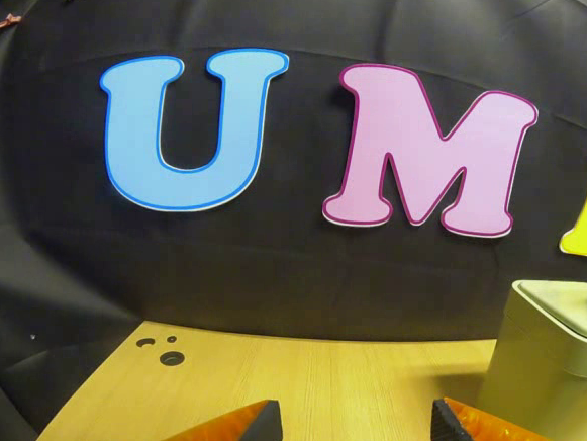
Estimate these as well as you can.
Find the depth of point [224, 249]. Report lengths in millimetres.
548 millimeters, roughly.
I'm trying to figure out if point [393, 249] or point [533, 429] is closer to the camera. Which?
Point [533, 429] is in front.
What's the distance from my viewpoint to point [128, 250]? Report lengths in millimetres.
The depth is 556 millimeters.
